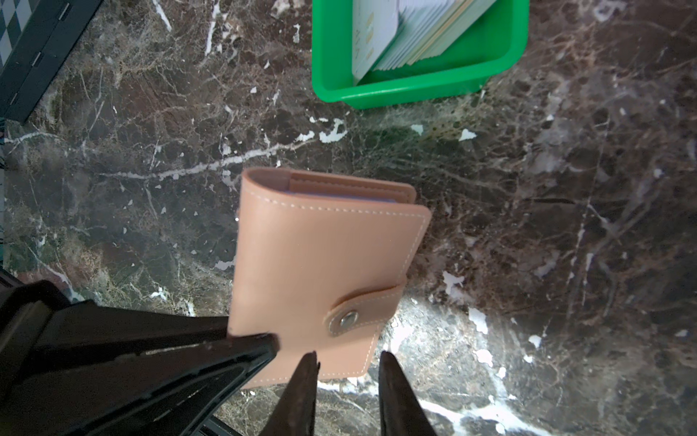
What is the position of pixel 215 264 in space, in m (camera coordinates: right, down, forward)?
(-0.118, 0.032, 0.219)

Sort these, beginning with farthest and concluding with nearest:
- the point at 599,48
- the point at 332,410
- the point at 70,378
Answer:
the point at 332,410
the point at 599,48
the point at 70,378

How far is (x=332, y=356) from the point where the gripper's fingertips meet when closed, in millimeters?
40

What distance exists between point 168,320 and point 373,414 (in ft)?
0.463

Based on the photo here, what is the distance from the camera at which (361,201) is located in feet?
0.298

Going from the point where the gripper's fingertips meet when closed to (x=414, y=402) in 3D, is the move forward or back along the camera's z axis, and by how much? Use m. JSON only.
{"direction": "back", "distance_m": 0.027}

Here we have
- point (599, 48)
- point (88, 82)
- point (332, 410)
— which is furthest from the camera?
point (88, 82)

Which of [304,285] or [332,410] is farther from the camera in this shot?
[332,410]

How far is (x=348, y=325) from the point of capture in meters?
0.114

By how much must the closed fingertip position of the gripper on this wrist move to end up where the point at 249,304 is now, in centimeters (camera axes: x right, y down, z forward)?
(-3.8, -2.1, 0.5)

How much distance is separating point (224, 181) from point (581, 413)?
273 mm

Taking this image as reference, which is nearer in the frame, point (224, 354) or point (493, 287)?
point (224, 354)

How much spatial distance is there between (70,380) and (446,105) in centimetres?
19.8

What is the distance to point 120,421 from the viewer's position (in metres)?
0.085

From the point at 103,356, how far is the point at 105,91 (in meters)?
0.309

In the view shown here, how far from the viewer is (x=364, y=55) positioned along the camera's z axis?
13.8 cm

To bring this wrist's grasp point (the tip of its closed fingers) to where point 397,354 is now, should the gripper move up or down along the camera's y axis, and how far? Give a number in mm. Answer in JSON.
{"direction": "down", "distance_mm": 28}

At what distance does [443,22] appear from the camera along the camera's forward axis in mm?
112

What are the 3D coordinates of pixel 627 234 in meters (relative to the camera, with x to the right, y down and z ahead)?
(0.135, 0.003, 0.117)

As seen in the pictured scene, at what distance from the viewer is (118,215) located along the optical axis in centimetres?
27.1

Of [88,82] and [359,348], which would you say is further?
[88,82]

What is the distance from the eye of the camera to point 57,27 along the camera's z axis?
0.265 m

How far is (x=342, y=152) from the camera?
0.169 metres

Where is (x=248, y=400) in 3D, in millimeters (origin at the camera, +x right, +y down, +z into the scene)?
(-85, 141, 212)

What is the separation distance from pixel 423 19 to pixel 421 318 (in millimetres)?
149

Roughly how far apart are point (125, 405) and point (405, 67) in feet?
0.634

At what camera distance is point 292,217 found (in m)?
0.083
